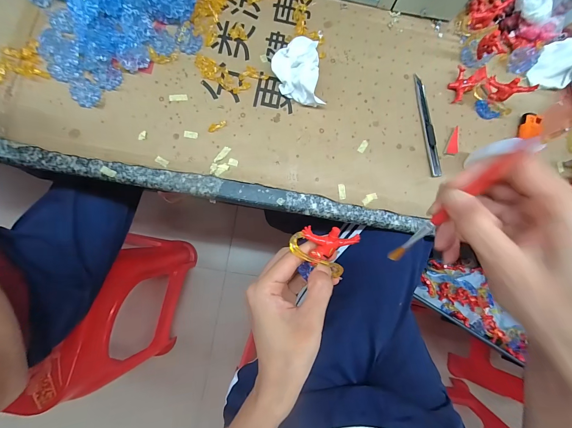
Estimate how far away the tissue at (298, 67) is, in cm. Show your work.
Opposite edges: (302, 35), (302, 105)
Physical span across the view: about 8.5 cm
Apparent span = 105 - 35 = 70 px
Focal length: about 260 px
Distance = focal length * physical span / apparent span = 260 * 8.5 / 70 = 31.6 cm
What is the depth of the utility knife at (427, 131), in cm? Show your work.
Opposite edges: (417, 75), (436, 177)
Physical span across the view: about 13.2 cm
Apparent span = sqrt((436 - 417)^2 + (177 - 75)^2) = 104 px
Distance = focal length * physical span / apparent span = 260 * 13.2 / 104 = 33.0 cm
